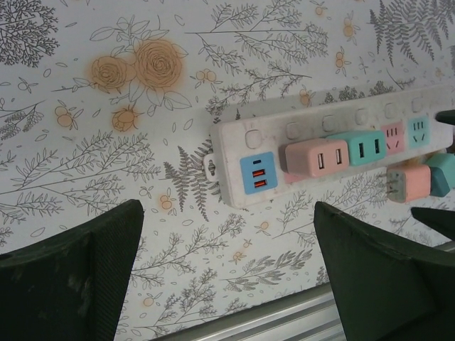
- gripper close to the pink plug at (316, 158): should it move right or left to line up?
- right
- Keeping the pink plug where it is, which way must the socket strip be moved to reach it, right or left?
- right
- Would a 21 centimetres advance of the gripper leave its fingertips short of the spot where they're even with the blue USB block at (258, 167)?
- no
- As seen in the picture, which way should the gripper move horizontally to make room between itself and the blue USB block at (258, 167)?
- left
